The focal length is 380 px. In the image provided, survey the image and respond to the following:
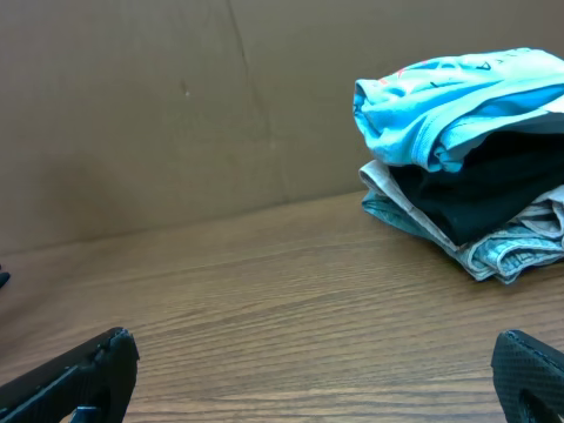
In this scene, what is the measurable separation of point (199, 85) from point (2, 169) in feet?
1.32

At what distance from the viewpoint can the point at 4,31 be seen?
569mm

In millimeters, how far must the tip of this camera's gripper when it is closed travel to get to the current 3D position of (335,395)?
233

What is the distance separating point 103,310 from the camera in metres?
0.51

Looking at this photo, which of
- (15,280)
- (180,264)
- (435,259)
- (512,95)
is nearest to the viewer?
(512,95)

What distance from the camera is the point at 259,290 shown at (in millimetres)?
453

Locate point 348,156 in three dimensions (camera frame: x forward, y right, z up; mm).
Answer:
(603, 107, 87)

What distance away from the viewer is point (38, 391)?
0.219 feet

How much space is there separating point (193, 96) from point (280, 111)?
132mm

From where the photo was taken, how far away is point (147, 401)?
1.144 feet

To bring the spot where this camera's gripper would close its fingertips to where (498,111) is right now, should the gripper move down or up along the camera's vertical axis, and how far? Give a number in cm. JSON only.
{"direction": "up", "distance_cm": 11.5}

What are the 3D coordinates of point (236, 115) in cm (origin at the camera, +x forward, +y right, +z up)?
(59.0, -6.8, 14.6)

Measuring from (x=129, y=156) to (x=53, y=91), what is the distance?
0.466 ft

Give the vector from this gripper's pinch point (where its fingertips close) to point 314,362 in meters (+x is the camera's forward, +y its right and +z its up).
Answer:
(0.237, 0.021, -0.097)

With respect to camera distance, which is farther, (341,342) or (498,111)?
(341,342)

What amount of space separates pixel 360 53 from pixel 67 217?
23.57 inches

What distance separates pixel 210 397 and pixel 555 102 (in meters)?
0.37

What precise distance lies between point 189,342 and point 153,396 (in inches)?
2.56

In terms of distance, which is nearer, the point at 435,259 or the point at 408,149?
the point at 408,149

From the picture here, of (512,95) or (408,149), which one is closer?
(512,95)

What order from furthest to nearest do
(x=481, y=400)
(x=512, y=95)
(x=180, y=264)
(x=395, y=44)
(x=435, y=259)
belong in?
(x=180, y=264) > (x=395, y=44) > (x=435, y=259) > (x=512, y=95) > (x=481, y=400)

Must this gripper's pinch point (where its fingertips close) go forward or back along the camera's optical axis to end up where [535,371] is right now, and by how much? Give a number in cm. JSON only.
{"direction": "back", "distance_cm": 2.1}

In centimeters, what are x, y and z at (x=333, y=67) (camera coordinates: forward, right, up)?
(53.6, 7.3, 20.4)

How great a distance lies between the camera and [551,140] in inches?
12.16

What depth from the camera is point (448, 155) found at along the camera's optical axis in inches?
12.39

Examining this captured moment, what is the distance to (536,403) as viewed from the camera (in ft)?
0.25

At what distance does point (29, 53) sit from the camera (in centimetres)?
58.1
